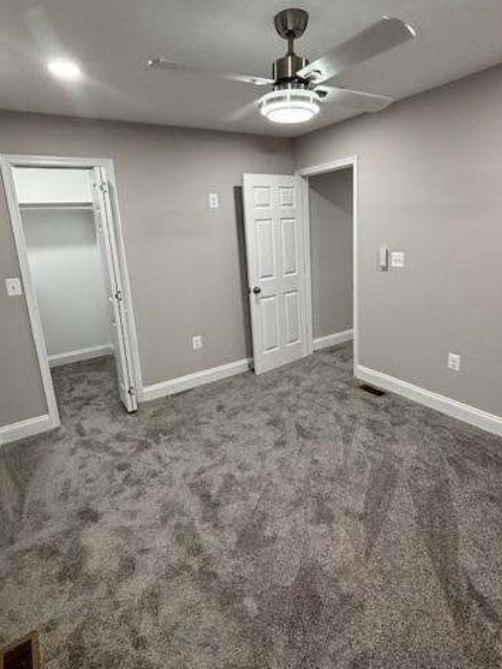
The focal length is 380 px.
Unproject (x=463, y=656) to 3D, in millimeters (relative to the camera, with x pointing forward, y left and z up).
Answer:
(1394, -756, -1133)

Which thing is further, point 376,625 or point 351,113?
point 351,113

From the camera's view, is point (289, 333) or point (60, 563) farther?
point (289, 333)

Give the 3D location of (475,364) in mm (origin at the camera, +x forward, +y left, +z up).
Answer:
(2723, -1654, -206)

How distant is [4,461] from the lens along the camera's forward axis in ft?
9.29

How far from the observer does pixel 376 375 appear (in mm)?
3543

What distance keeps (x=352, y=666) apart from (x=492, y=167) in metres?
2.73

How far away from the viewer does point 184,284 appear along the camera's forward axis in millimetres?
3604

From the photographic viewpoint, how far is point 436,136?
261cm

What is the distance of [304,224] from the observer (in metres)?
4.01

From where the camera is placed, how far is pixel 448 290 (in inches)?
110

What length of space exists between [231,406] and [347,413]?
992 millimetres

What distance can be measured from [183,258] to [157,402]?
1356 mm

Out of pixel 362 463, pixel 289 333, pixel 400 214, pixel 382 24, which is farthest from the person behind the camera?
pixel 289 333

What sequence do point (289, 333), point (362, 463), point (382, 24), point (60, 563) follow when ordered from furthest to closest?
point (289, 333) > point (362, 463) > point (60, 563) > point (382, 24)

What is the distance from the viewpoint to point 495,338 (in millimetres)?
2564

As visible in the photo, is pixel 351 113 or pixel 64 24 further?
pixel 351 113

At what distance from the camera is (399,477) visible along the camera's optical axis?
2.33m

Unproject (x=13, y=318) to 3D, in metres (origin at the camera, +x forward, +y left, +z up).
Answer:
(2.96, 1.81, 0.14)

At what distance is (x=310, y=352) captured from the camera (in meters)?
4.44

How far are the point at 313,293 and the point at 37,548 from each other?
10.9 ft

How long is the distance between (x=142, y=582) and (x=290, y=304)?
289 cm

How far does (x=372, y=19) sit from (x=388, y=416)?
2.57 m
